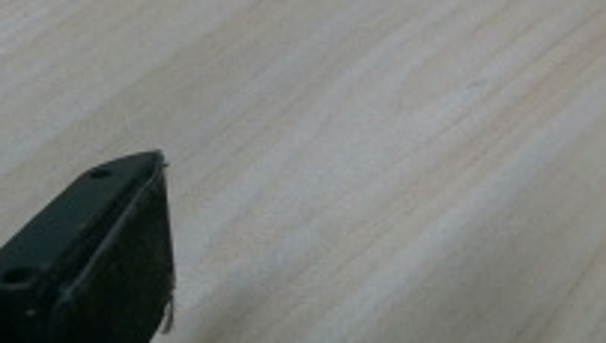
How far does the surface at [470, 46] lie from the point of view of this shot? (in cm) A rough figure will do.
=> 15 centimetres.
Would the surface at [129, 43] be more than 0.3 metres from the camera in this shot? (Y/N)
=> N.
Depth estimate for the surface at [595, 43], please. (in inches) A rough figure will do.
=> 6 inches.
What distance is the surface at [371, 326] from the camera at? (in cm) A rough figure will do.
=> 12 centimetres.
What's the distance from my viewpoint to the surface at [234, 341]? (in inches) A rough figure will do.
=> 5 inches.
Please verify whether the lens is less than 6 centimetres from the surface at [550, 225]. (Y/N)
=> N.
